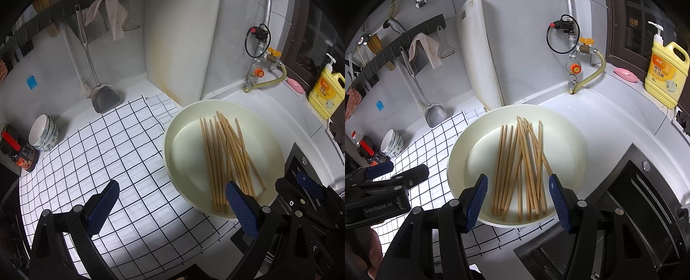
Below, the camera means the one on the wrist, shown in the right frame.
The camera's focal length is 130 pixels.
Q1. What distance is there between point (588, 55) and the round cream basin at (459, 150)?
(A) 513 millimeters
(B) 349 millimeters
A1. A

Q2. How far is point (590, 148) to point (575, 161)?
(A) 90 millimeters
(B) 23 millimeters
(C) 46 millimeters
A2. A

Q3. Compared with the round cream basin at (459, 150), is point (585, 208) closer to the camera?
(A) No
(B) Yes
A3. B

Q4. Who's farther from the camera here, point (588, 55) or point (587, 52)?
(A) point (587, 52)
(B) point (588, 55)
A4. B

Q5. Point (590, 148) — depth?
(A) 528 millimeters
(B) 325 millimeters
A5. B

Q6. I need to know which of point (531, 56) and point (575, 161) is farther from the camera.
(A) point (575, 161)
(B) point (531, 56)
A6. B

